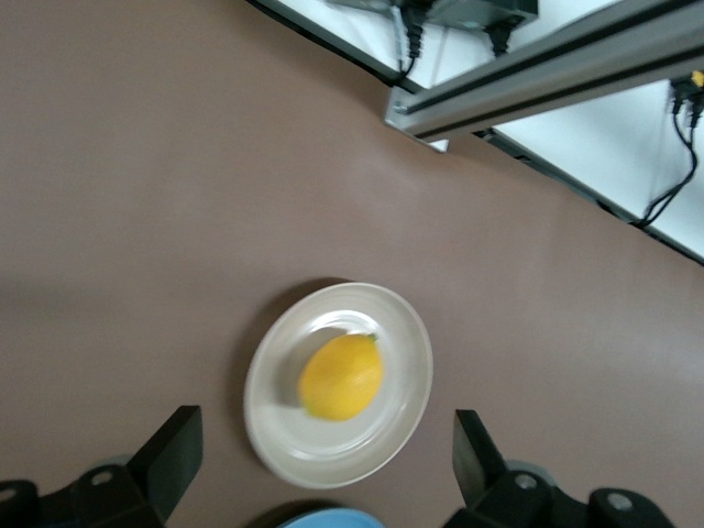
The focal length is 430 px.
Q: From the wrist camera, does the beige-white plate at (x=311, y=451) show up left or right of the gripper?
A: left
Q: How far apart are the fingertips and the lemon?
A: roughly 18.7 centimeters
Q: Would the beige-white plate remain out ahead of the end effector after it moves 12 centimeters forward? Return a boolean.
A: True
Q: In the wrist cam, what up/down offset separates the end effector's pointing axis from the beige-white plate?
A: That's 13.2 centimeters down, gripper frame.
